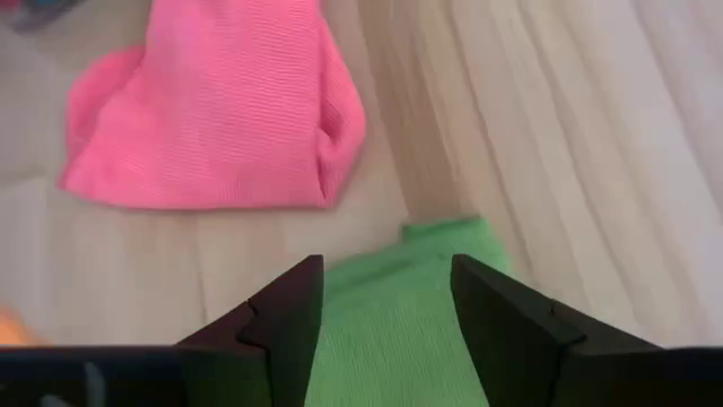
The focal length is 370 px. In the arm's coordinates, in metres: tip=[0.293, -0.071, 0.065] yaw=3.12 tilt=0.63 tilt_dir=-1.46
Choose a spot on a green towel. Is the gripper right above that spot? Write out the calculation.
Green towel: at (395, 328)
Where the gripper would land: (394, 283)
Error right in the picture ≈ 0.000 m
Error up in the picture ≈ -0.021 m
Picture right, in the arm's axes = (cos(yaw), sin(yaw)) = (cos(3.12), sin(3.12)) = (-1.000, 0.022)
Picture up, in the arm's axes = (-sin(yaw), cos(yaw)) = (-0.022, -1.000)
Move = error right * picture right + error up * picture up = 0.000 * (-1.000, 0.022) + (-0.021) * (-0.022, -1.000) = (0.000, 0.021) m
Target = tip + move = (0.293, -0.071) + (0.000, 0.021) = (0.293, -0.050) m
Distance to move = sqrt(0.000^2 + 0.021^2) = 0.021 m
Lined up (within 0.02 m)? 0.021 >= 0.02, so no
